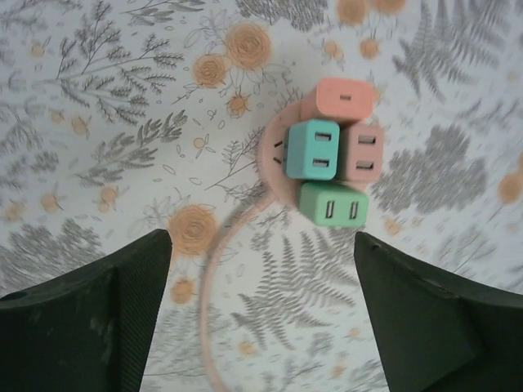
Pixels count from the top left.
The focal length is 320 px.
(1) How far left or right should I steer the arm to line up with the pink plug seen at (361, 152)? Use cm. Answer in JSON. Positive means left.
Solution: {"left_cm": -7.0}
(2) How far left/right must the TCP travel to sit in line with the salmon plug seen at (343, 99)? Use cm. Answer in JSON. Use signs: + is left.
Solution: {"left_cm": -5.7}
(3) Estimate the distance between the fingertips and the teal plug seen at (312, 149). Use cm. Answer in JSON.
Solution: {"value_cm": 9.4}
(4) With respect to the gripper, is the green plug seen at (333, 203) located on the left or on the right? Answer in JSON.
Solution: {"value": "right"}
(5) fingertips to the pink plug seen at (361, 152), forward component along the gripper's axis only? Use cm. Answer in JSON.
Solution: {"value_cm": 8.8}
